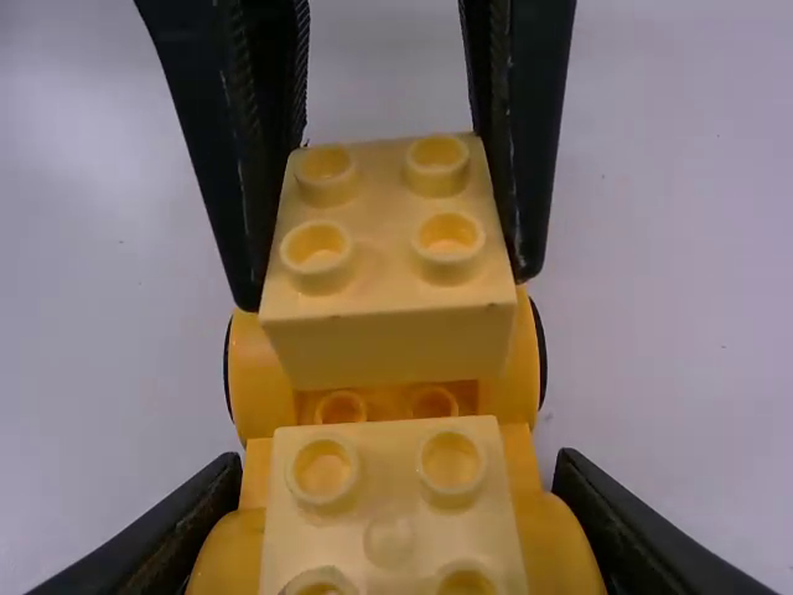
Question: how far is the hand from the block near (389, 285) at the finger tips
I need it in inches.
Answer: 1.9

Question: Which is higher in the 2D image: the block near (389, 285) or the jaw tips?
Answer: the block near (389, 285)

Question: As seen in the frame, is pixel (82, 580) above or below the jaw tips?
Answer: below

